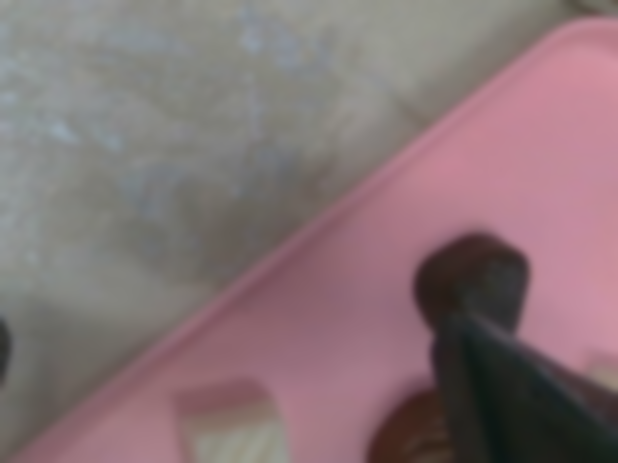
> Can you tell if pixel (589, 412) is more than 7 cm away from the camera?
yep
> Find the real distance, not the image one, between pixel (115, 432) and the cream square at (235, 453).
Roughly 3.2 cm in a straight line.
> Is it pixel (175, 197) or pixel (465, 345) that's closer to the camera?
Should be pixel (465, 345).
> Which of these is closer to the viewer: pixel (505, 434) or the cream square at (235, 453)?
It's pixel (505, 434).
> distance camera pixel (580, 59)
Looks like 22.0 cm.
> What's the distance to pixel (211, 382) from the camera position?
18.7 cm.
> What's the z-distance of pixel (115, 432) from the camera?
About 18.0 cm from the camera.
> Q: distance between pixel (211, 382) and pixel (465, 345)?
About 7.1 cm.
